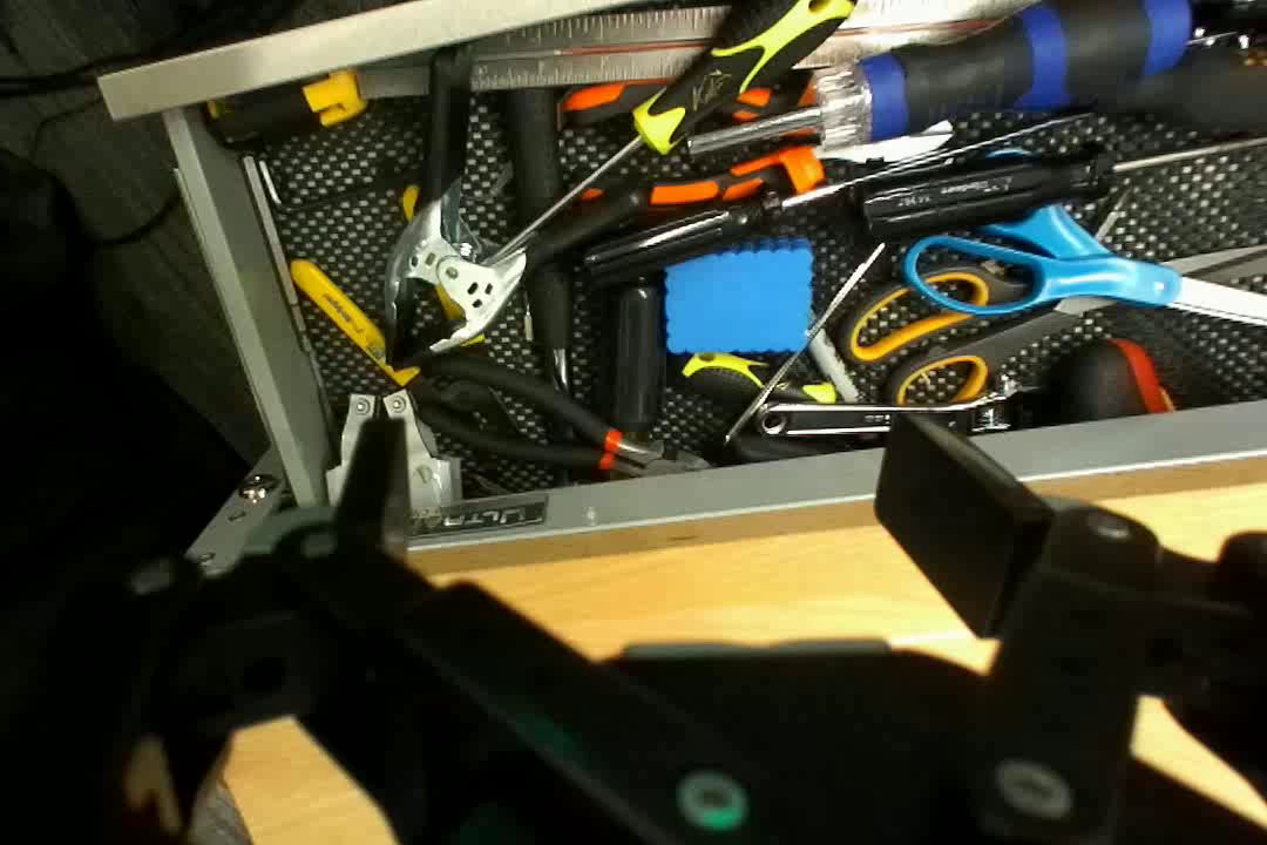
Could you tell me whether the blue block would fit into a gap 6.1 in wide?

Yes

